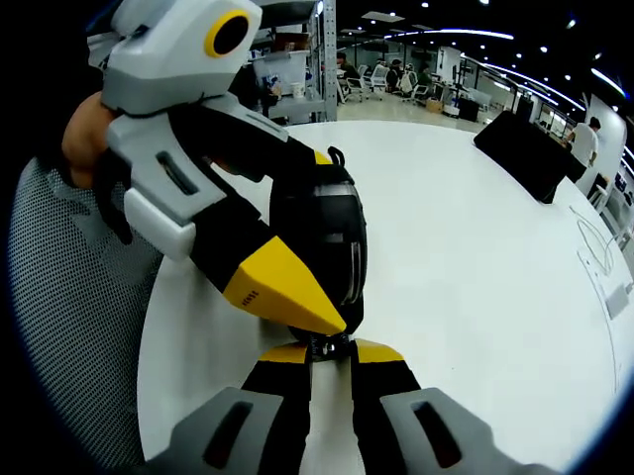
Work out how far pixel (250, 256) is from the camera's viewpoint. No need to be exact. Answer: 0.07 metres
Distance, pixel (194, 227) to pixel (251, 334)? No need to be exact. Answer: 0.09 metres
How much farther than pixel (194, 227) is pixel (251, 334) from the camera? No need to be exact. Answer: 0.06 metres
